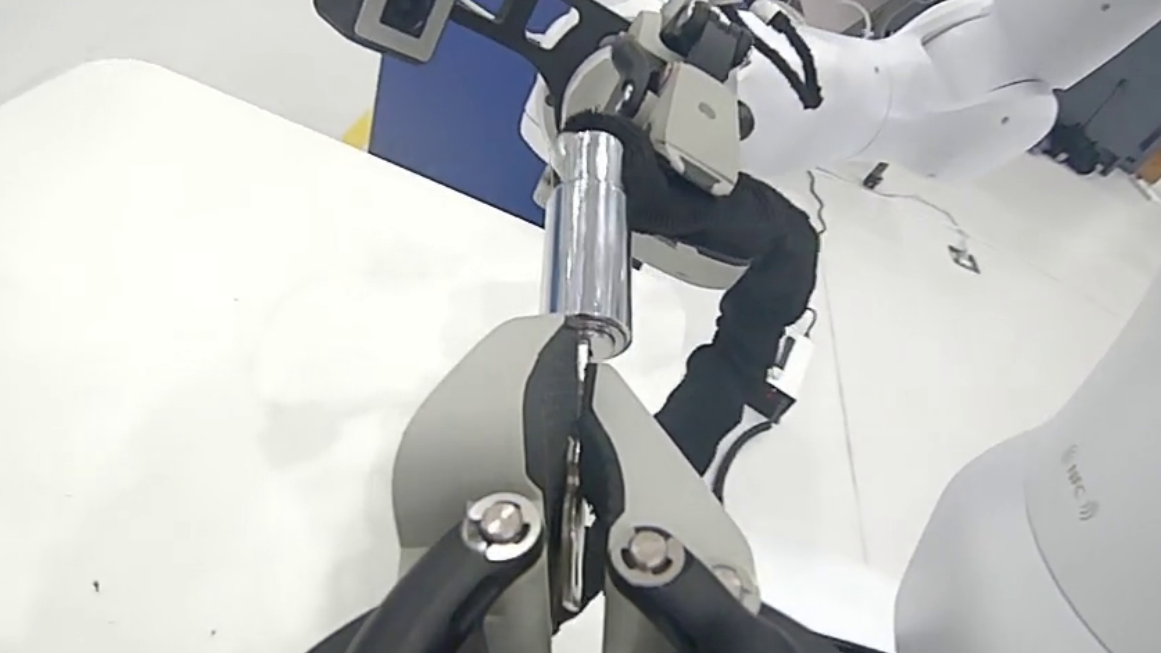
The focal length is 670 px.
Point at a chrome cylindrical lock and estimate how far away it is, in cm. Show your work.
Pixel: (588, 247)
Opposite edges: (544, 246), (630, 246)
Size in pixels = 630 - 544 = 86 px
True size ~ 1.9 cm
Distance from the camera = focal length * true size / size in pixels = 670 * 1.9 / 86 = 14.8 cm
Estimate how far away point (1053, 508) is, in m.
0.31
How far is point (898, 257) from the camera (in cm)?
223.6
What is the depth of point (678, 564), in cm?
8.7
